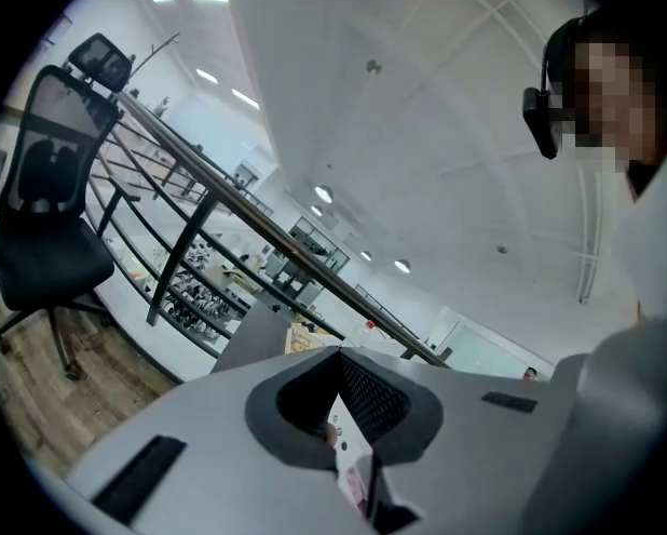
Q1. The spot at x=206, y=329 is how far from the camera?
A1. About 346 cm.

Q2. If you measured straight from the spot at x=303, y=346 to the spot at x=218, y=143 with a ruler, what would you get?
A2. About 631 cm.

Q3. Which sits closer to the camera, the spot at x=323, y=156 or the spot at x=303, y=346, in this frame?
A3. The spot at x=303, y=346.

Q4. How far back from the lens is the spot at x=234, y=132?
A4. About 381 cm.

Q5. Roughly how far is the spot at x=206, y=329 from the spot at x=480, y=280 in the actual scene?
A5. About 735 cm.

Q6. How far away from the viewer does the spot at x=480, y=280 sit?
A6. About 353 cm.

